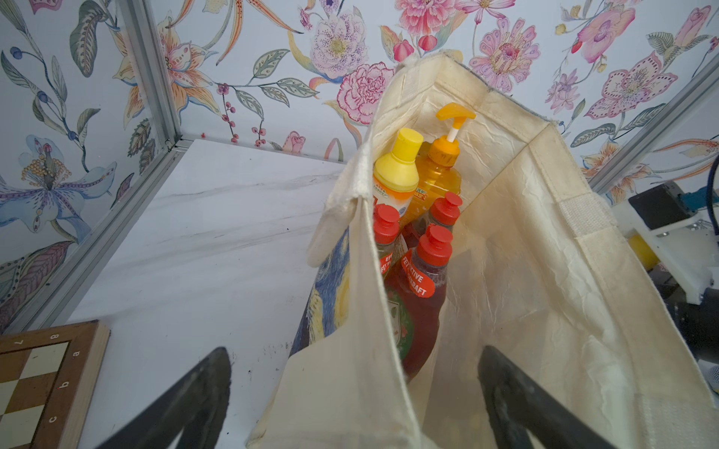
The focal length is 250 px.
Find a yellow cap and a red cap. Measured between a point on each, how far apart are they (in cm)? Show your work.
Yellow cap: at (408, 142), depth: about 25.9 cm
Red cap: at (435, 242), depth: about 21.6 cm
Gap across the image: about 9.3 cm
Depth gap = 25.9 - 21.6 = 4.3 cm
Straight-line distance = sqrt(gap across the image^2 + depth gap^2) = sqrt(9.3^2 + 4.3^2) = 10.2 cm
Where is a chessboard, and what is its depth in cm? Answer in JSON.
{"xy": [68, 356], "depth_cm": 24.3}
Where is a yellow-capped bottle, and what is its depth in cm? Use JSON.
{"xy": [395, 176], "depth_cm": 27.5}
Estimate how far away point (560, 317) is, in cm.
22.1
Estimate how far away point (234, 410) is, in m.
0.27
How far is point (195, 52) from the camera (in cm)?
49.3
